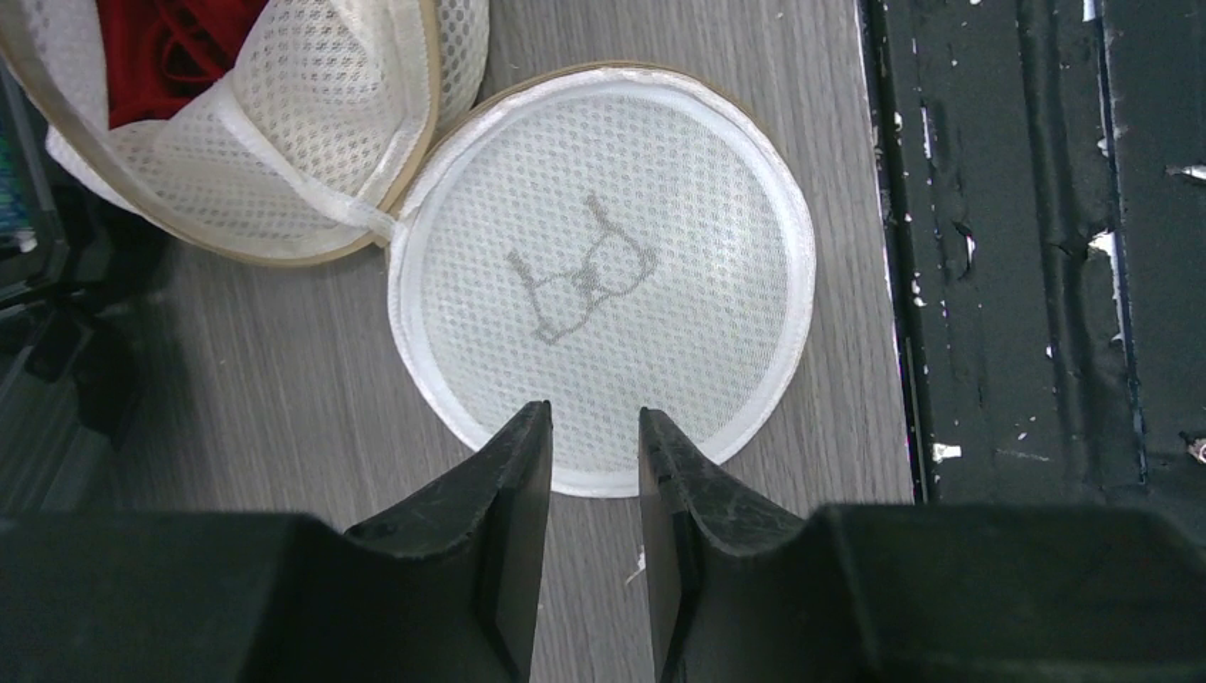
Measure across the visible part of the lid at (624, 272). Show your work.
Actual size ≈ 16.2 cm
Opposite edges: (403, 356), (803, 205)
Size in the image = √((803 − 403)² + (356 − 205)²) = 428 px
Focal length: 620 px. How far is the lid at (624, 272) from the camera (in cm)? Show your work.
Distance = focal length × actual size / size in the image = 620 × 16.2 / 428 = 23.5 cm
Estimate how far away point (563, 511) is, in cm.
25.2
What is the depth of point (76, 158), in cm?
21.7
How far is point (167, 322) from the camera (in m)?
0.297
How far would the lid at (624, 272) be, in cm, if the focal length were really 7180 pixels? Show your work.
Distance = focal length × actual size / size in the image = 7180 × 16.2 / 428 = 271.8 cm
